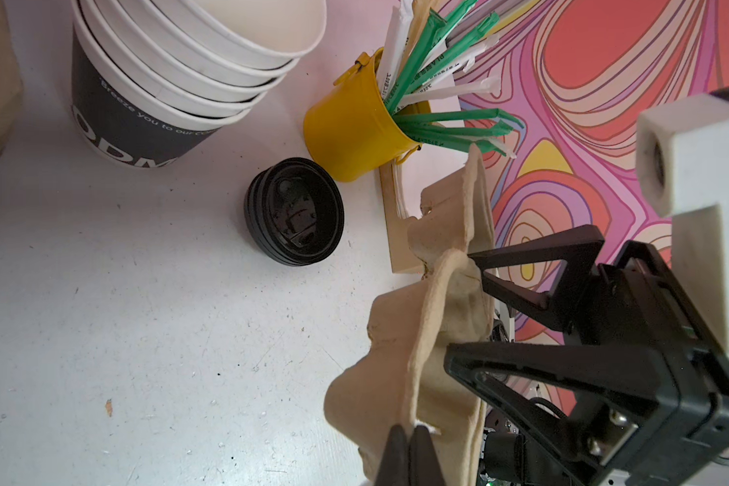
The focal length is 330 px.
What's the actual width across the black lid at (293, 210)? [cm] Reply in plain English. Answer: I'd say 9.3 cm.
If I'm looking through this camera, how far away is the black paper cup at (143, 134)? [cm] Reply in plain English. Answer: Its depth is about 19.4 cm.
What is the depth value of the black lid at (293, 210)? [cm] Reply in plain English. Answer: I'd estimate 31.0 cm.
